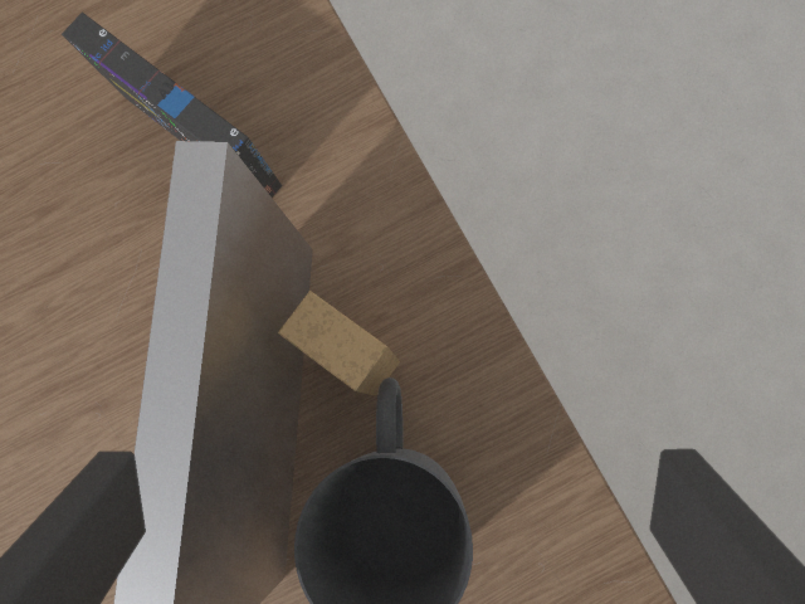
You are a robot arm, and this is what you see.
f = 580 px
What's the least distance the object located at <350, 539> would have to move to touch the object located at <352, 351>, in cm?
Around 0.4 cm.

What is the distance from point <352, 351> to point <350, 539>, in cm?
Around 13.6 cm.

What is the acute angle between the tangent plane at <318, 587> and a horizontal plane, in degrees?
Around 90°.

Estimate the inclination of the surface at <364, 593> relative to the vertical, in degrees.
Around 2°.

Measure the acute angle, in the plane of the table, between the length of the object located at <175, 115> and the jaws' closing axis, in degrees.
Around 39°.

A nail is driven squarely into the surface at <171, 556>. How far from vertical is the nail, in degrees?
Around 2°.

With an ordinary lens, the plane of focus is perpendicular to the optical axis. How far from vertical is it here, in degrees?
Around 79°.

